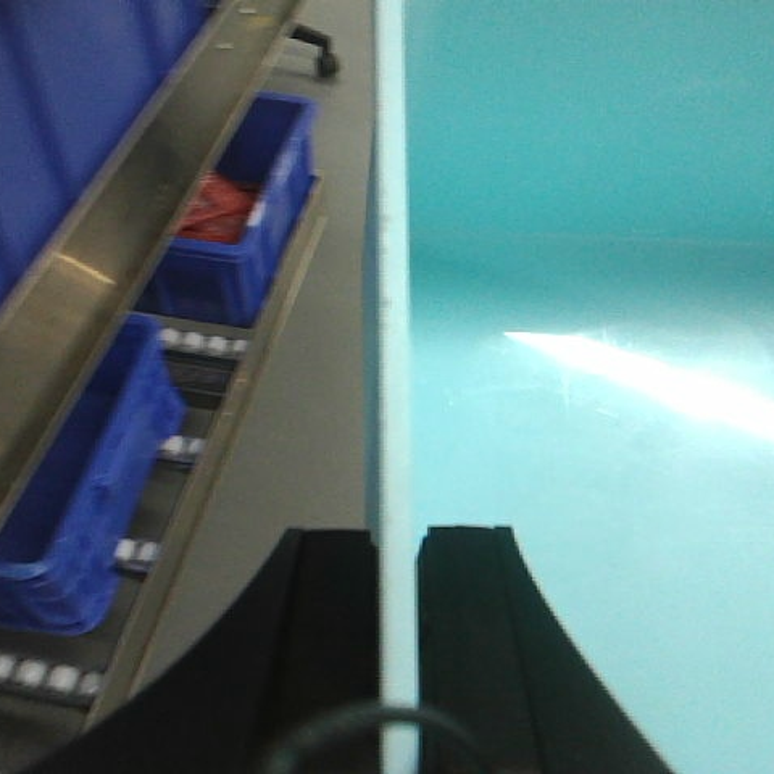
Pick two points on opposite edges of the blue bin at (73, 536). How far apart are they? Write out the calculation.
Real size: about 37.2 cm
Edges: (20, 628), (167, 377)
Apparent size = sqrt((167 - 20)^2 + (628 - 377)^2) = 291 px
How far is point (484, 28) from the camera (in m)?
0.225
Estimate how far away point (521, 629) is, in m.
0.087
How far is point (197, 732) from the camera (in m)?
0.073
